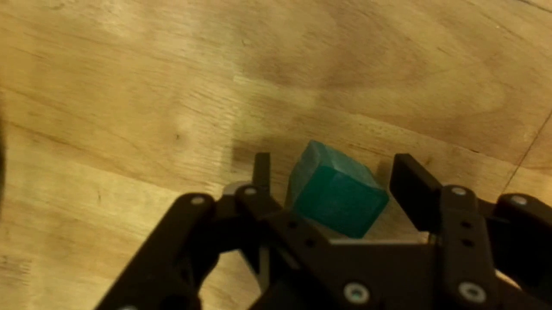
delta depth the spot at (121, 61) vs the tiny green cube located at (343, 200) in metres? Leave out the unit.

0.030

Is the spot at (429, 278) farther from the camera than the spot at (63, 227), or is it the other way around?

spot at (63, 227)

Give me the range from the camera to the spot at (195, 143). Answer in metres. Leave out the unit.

0.180

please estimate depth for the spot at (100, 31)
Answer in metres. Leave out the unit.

0.165

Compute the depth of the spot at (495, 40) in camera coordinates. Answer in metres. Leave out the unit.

0.161

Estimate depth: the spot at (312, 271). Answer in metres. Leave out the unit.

0.073

